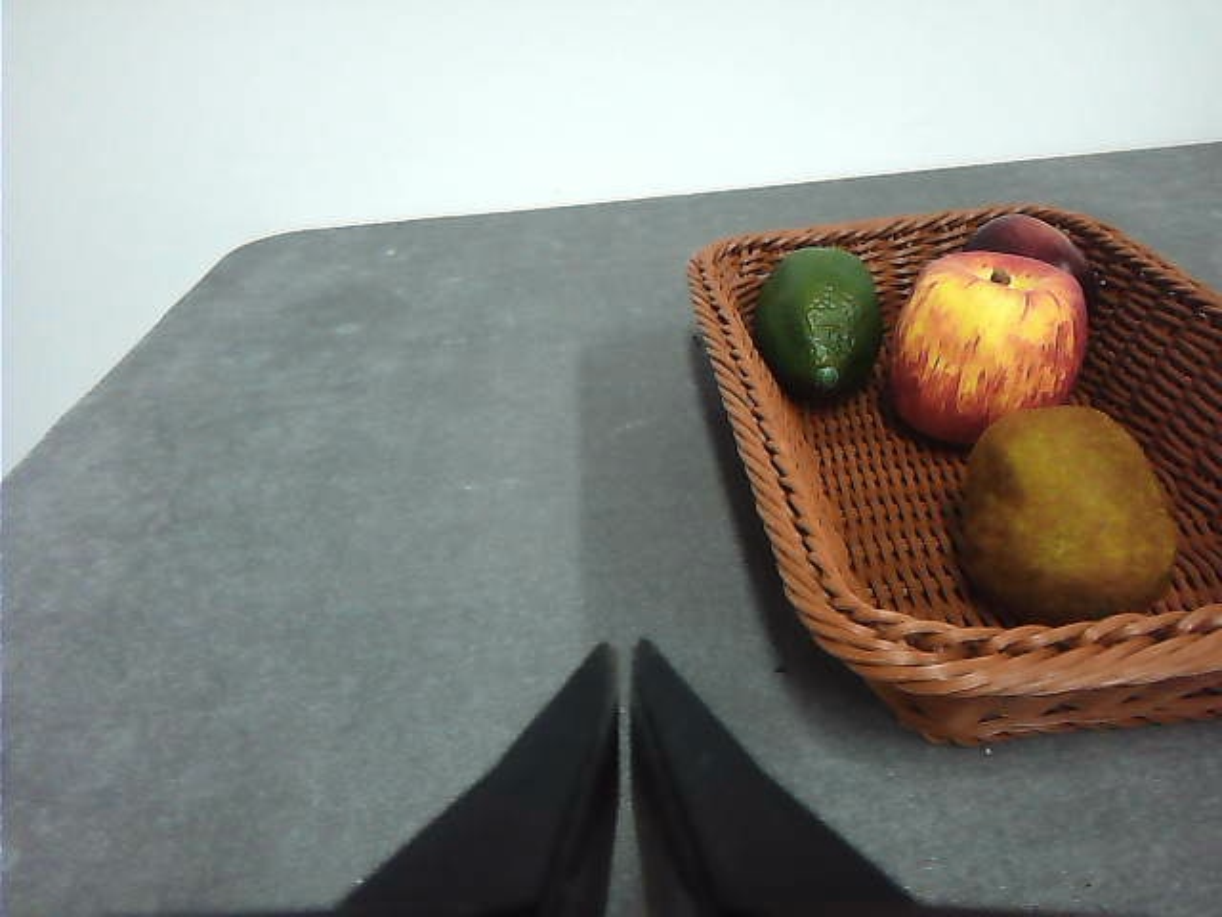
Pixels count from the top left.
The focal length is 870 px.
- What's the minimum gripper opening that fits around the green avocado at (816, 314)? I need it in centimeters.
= 5
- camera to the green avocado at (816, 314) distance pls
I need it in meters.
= 0.36
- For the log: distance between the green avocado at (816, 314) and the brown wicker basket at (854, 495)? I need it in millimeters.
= 81
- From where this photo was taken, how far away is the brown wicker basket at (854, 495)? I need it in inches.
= 13
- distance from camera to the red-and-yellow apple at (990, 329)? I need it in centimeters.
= 31
